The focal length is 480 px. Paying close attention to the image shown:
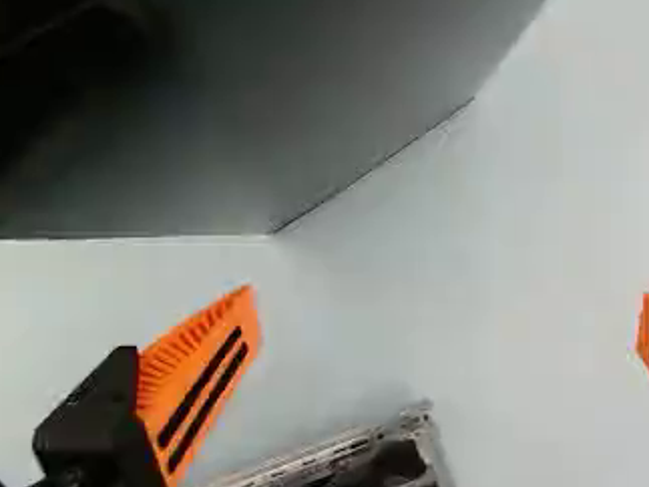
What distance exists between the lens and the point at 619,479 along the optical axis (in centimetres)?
83.4

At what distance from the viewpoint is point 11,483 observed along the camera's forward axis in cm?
90.4

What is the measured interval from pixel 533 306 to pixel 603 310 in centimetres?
14.5

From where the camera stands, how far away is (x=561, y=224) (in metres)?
0.858

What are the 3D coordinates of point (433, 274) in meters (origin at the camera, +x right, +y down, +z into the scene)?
(0.199, 0.058, 0.876)

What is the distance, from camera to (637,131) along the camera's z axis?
84.6cm

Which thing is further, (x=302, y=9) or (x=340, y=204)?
(x=340, y=204)

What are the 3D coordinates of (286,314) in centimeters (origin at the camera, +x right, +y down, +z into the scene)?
(-5.7, 11.9, 88.1)

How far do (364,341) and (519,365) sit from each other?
0.949 ft

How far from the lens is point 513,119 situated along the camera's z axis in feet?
2.857

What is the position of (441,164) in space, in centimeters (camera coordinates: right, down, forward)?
(21.7, -14.9, 88.0)

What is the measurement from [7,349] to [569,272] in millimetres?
948

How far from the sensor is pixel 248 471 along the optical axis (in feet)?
2.826

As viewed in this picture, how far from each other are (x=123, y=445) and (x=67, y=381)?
86.0cm

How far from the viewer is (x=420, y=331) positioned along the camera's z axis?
2.867 feet

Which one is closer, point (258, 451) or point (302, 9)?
point (302, 9)

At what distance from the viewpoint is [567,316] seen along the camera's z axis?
851 mm

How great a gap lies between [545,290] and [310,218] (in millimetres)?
458

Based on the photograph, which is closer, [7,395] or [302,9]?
[302,9]

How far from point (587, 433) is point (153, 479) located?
92.9cm

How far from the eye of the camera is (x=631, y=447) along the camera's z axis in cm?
83.5
